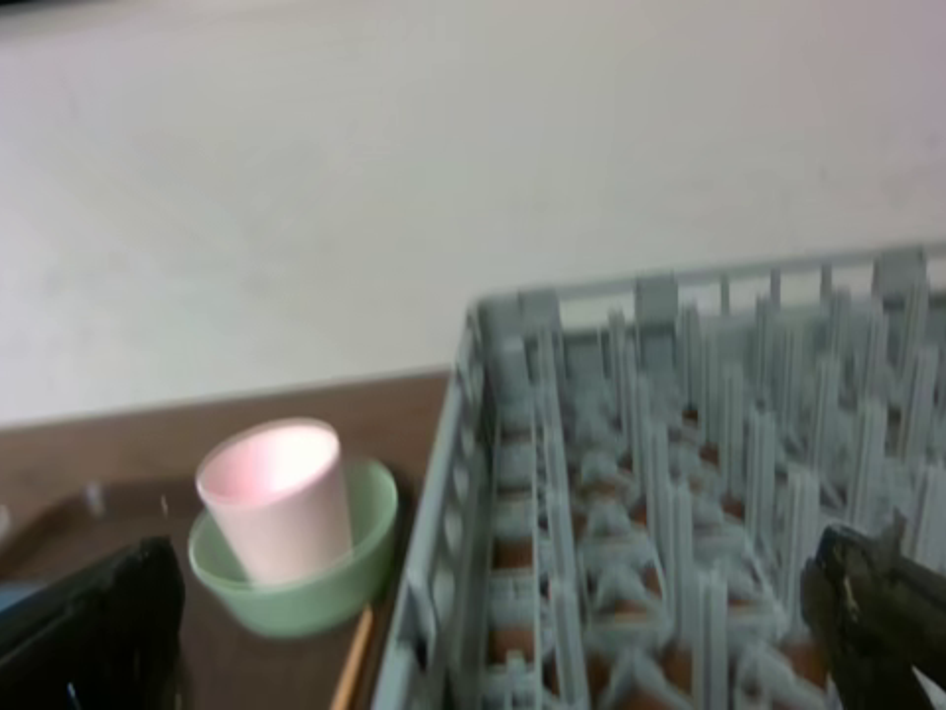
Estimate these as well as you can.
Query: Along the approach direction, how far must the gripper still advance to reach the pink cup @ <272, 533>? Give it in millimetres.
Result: 181 millimetres
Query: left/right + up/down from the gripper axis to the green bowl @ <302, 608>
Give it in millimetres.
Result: 93 millimetres to the left, 182 millimetres down
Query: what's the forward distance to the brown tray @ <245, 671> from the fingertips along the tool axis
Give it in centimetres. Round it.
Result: 16 centimetres
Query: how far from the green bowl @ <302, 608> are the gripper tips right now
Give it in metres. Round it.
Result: 0.27 metres
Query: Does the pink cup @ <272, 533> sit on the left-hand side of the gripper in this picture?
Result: Yes
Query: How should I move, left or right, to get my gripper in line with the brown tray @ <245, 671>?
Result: Left
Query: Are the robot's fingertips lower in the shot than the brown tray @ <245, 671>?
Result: No
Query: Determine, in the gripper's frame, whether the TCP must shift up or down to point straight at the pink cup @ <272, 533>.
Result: Down
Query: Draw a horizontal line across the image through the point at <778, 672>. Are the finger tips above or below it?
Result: Above
